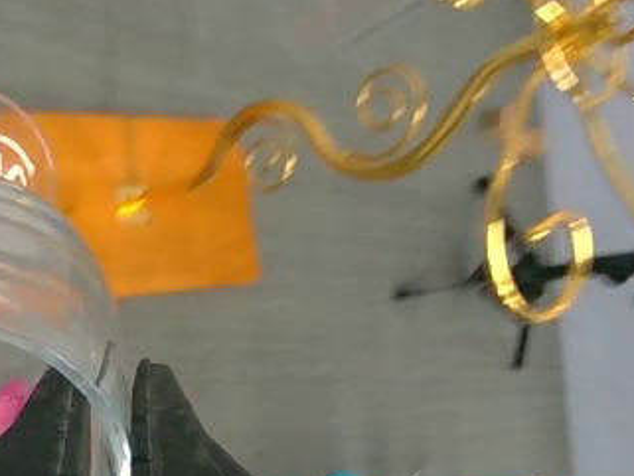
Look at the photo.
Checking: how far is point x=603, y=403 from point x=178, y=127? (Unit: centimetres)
About 59.4cm apart.
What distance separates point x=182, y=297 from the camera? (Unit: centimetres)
Around 59.8cm.
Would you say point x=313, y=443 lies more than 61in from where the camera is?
No
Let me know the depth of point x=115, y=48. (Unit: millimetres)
About 590mm.
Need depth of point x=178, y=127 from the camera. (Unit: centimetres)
Looks like 59.7cm.
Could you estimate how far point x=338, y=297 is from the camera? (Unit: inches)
Somewhere near 28.4in.
